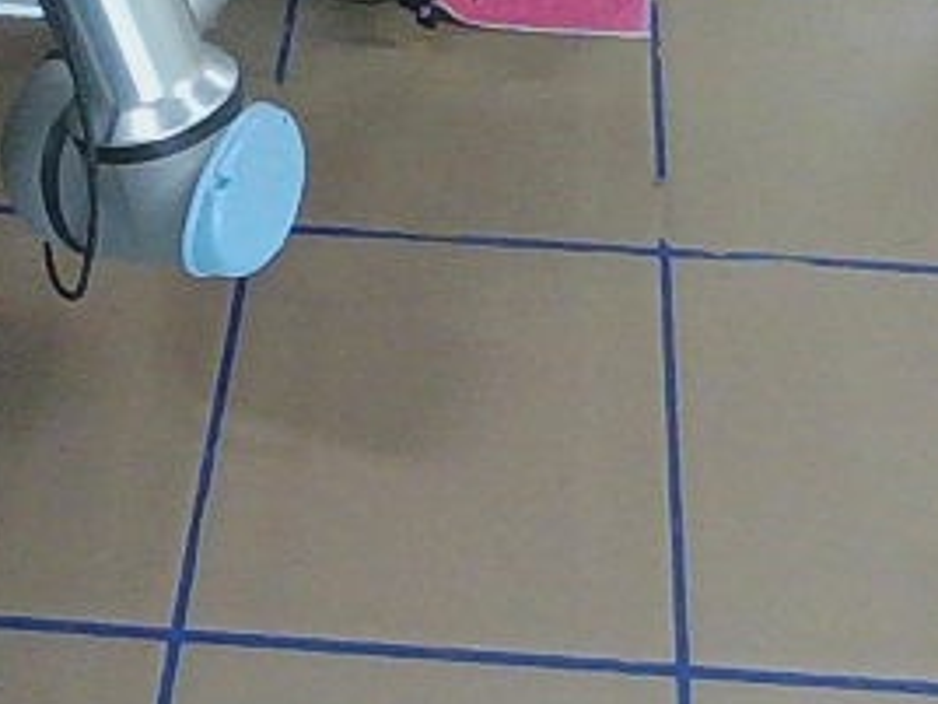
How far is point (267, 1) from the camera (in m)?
1.426
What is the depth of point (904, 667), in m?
1.007
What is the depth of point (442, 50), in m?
1.389
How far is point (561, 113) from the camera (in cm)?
133.5
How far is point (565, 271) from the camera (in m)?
1.221
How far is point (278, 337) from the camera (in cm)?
118.2
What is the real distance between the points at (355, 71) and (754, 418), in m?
0.554
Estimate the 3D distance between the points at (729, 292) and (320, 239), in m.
0.393
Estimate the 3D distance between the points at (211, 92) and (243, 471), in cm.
41.1
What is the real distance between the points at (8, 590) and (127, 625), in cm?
10.4
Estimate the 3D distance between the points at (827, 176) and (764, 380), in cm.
25.1
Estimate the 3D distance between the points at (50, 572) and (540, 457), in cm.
41.9
